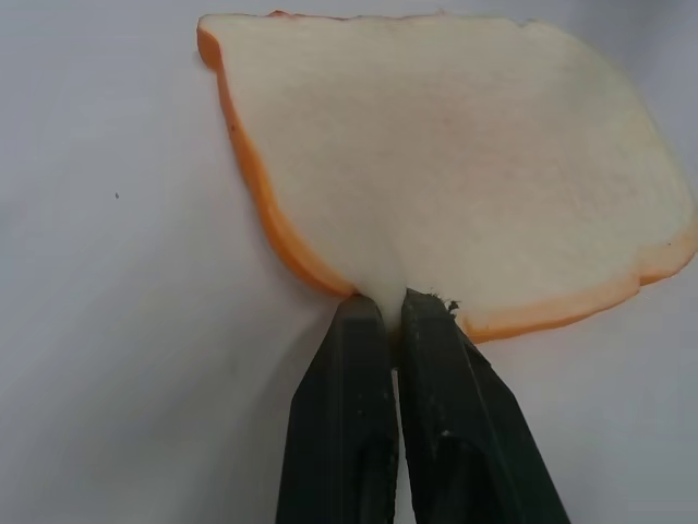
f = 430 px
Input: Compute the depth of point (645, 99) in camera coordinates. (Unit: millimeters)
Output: 165 mm
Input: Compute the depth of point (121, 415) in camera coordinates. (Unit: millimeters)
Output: 90 mm
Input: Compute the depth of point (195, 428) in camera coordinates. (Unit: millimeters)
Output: 91 mm
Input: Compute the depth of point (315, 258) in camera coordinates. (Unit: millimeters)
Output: 95 mm
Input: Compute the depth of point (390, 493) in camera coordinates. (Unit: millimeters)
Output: 61 mm
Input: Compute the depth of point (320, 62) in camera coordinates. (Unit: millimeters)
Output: 123 mm
